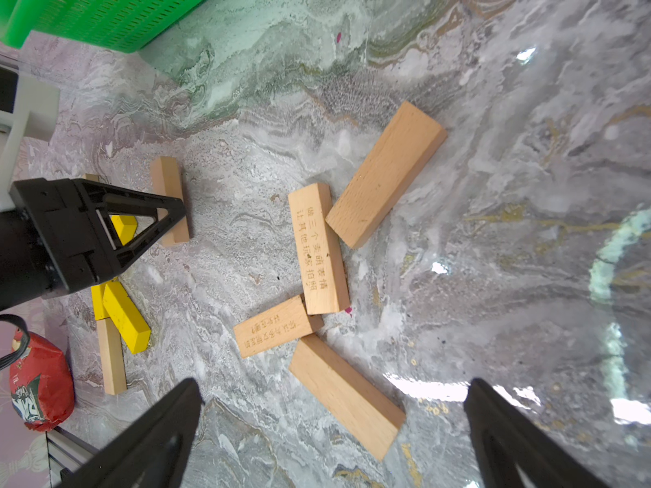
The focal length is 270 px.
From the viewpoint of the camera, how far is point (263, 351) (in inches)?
7.96

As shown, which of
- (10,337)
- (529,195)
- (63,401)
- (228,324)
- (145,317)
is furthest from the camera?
(10,337)

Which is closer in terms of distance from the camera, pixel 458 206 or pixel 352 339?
pixel 458 206

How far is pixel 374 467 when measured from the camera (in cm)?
17.3

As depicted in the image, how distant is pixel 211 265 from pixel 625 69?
10.94 inches

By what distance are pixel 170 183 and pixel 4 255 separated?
0.12 metres

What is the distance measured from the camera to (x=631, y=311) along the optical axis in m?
0.11

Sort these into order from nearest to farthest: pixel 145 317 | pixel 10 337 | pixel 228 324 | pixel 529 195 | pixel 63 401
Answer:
pixel 529 195, pixel 228 324, pixel 145 317, pixel 63 401, pixel 10 337

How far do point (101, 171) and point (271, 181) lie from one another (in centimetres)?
31.4

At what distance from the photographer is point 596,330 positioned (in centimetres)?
11.3

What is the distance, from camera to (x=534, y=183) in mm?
121

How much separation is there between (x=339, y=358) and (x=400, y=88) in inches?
6.17

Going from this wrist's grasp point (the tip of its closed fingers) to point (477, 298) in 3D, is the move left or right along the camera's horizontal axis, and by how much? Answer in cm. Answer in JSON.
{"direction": "right", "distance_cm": 7.4}

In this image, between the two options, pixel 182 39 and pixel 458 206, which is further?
pixel 182 39

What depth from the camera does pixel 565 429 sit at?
0.395ft

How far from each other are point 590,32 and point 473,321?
125 millimetres

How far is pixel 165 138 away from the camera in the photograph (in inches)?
11.12

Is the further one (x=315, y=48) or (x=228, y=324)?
(x=228, y=324)

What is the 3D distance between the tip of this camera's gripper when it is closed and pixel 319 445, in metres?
0.13

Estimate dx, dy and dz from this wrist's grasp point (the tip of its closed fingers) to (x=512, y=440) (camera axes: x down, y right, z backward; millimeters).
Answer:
(-1, 47, 24)

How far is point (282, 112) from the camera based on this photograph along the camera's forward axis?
7.80 inches

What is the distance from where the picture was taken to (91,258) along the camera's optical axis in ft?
0.59

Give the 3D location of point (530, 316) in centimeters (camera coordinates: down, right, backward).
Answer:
(3.1, 9.4, -12.5)

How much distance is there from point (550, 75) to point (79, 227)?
0.27 metres

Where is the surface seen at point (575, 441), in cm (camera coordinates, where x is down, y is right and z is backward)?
(8.0, 10.8, -11.9)

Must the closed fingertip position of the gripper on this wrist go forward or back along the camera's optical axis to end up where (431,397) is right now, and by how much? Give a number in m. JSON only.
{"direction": "forward", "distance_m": 0.056}

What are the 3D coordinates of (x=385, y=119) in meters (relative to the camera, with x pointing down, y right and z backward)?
(-0.067, 0.035, -0.157)
